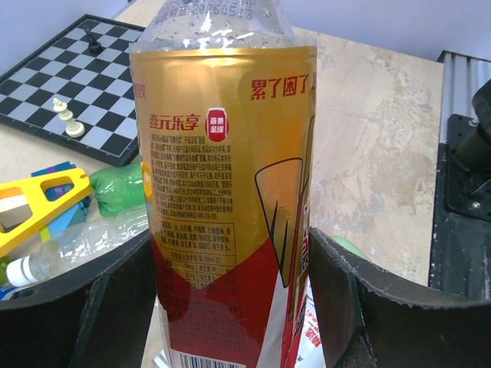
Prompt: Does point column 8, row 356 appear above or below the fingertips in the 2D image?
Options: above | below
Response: below

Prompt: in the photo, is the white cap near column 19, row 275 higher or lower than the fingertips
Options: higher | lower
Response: lower

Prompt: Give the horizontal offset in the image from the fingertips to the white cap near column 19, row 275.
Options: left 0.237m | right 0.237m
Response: left 0.237m

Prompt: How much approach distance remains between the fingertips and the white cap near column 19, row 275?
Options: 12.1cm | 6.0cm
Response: 6.0cm

